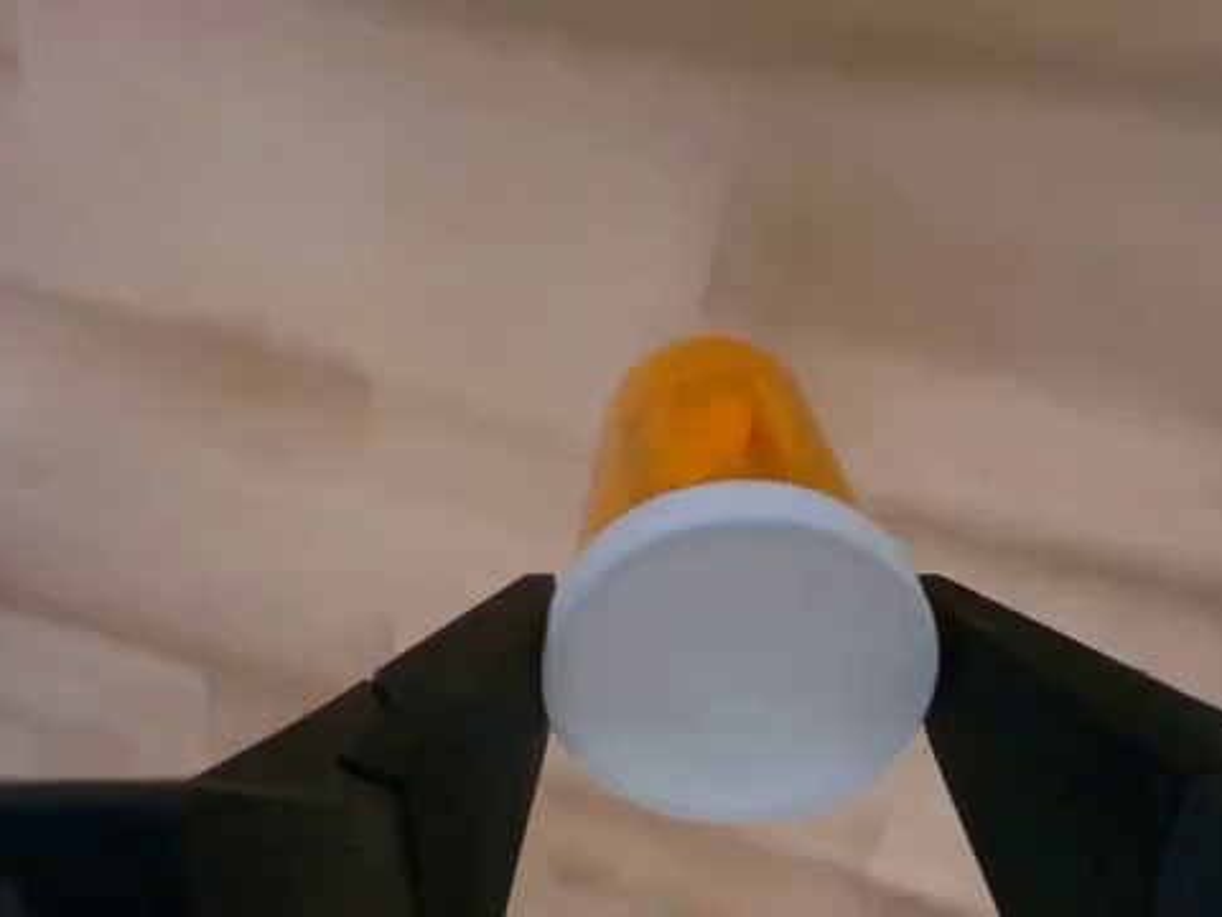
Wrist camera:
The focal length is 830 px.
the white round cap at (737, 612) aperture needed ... 4.3 centimetres
